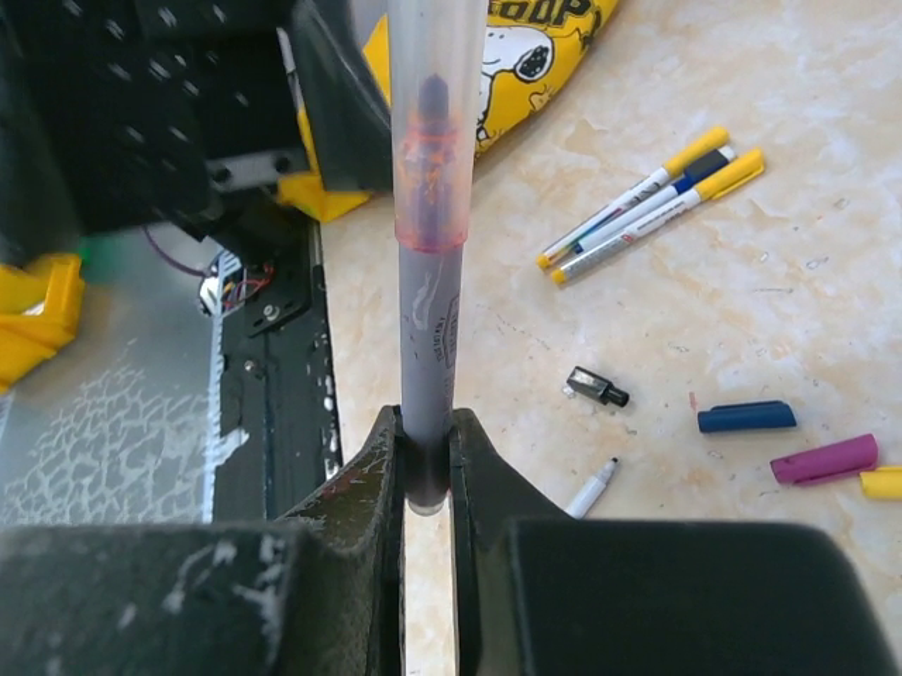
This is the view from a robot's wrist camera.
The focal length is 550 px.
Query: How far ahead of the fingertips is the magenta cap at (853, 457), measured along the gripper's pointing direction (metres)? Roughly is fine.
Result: around 0.03 metres
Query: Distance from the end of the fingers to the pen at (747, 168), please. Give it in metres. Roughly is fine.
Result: around 0.28 metres
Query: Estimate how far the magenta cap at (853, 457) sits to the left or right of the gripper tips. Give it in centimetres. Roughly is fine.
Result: right 18 centimetres
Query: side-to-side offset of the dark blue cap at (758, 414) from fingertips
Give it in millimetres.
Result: right 150 millimetres
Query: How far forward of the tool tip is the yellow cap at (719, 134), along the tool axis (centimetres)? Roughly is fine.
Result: around 24 centimetres
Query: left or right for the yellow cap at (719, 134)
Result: right
